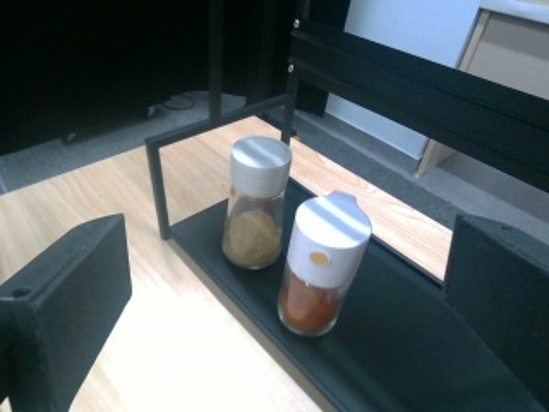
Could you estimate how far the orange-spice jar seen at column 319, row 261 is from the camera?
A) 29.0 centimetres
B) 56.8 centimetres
A
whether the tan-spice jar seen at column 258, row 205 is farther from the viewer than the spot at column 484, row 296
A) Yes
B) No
A
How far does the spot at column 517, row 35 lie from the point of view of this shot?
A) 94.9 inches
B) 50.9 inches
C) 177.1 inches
B
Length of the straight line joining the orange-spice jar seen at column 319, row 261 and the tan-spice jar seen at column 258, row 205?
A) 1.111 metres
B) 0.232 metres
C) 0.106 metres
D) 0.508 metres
C
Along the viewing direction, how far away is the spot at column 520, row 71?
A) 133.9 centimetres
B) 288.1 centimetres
A
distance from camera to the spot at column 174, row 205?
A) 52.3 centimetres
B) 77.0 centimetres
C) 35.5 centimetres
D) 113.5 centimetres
A
